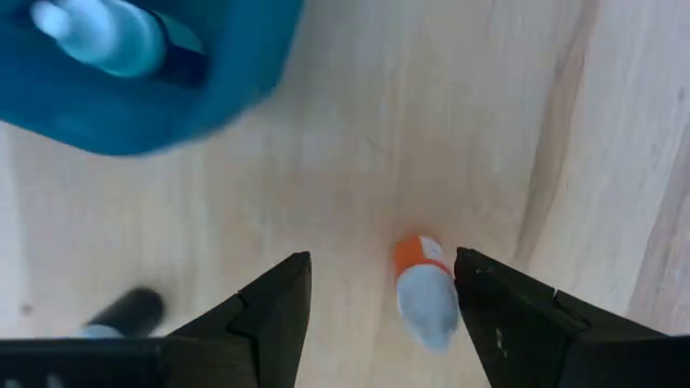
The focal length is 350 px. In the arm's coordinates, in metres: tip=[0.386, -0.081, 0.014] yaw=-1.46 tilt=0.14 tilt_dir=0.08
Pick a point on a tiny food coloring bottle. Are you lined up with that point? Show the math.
Tiny food coloring bottle: pixel (423, 300)
Spot straight below the gripper: (374, 235)
Offset right in the image ≈ 0.010 m
Offset up in the image ≈ -0.006 m
Image right, in the arm's axes = (cos(yaw), sin(yaw)) = (cos(-1.46), sin(-1.46)) = (0.111, -0.994)
Image up, in the arm's axes = (-sin(yaw), cos(yaw)) = (0.994, 0.111)
Move = offset right × image right + offset up × image up = 0.010 × (0.111, -0.994) + (-0.006) × (0.994, 0.111) = (-0.005, -0.011) m
New position = tip + move = (0.386, -0.081) + (-0.005, -0.011) = (0.381, -0.092) m
Length of the move = √((-0.005)² + (-0.011)²) = 0.012 m
Lined up (within 0.02 m)? 0.012 < 0.02, so yes
